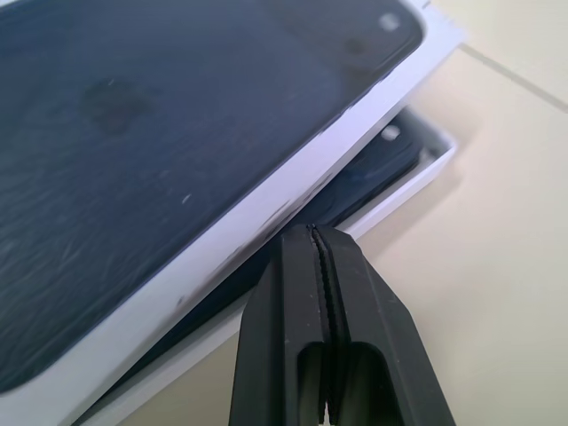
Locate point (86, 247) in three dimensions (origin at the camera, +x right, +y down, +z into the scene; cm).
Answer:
(-4.3, 0.8, 7.7)

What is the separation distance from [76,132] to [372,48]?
0.283 feet

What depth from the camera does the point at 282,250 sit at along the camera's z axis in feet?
0.241

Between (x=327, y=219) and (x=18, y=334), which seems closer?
(x=18, y=334)

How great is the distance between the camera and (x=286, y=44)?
10.4 centimetres

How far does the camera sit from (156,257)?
7.7 cm

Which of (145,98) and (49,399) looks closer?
(49,399)

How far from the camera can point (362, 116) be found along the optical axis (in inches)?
3.82

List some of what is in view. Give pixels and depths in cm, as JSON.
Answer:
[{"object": "phone", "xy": [391, 156], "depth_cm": 13.1}]

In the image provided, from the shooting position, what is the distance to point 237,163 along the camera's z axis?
88 millimetres

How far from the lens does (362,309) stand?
6.2 centimetres

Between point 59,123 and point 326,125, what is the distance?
0.068 metres

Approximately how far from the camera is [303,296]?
6.4cm

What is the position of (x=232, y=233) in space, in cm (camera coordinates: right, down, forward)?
(-1.1, 0.5, 8.2)

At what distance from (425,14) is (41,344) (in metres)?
0.142

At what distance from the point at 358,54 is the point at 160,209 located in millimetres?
73

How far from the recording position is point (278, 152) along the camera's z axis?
0.090 m
